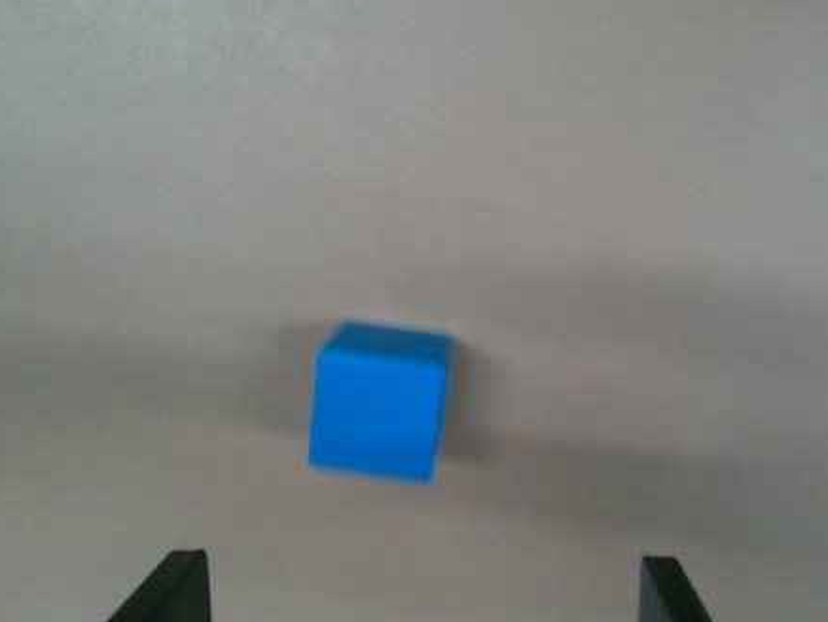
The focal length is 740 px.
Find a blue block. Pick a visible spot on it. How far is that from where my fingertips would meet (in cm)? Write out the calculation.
Where the fingertips would meet: at (432, 573), depth ≈ 16.4 cm
Blue block: at (381, 378), depth ≈ 28.4 cm
Ahead = object depth - fingertip depth = 28.4 - 16.4 = 12.0 cm
Right of the fingertips ≈ -2.7 cm
Down from the fingertips ≈ -3.2 cm
Straight-line distance = √(ahead² + right² + down²) = √(12.0² + (-2.7)² + (-3.2)²) = 12.7 cm
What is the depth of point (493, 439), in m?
0.336
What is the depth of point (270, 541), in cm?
34.7
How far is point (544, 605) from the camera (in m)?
0.354
